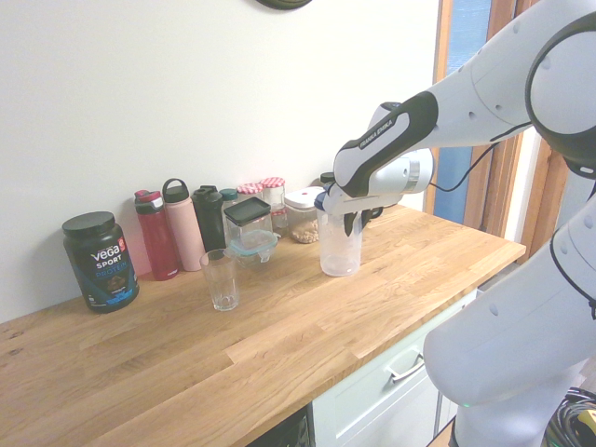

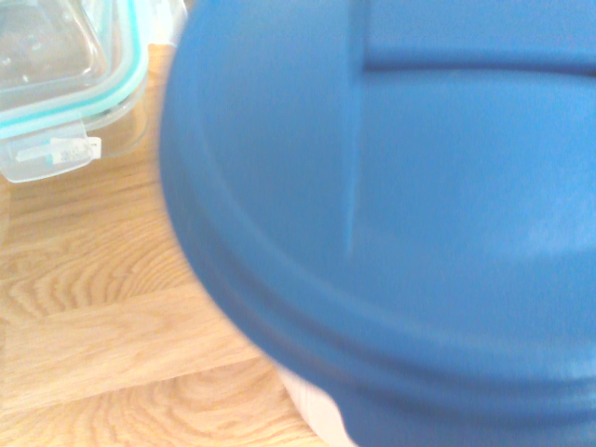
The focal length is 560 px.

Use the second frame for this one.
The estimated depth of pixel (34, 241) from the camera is thirty-four centimetres.
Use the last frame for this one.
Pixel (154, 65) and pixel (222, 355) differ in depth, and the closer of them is pixel (222, 355).
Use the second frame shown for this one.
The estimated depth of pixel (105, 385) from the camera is thirty centimetres.
